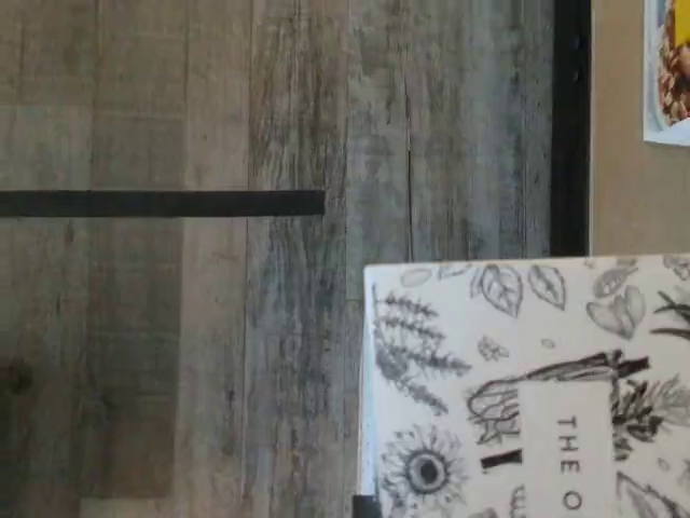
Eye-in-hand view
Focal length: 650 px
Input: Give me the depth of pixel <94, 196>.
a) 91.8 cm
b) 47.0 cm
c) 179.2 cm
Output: b
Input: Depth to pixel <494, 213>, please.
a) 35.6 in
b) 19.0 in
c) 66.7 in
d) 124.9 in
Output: b
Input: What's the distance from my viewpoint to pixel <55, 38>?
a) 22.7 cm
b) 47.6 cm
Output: b
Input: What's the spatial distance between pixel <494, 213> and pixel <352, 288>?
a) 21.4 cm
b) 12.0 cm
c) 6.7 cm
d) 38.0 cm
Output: b
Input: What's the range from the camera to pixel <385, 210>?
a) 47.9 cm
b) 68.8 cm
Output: a
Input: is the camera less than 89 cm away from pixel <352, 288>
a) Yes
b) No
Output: a
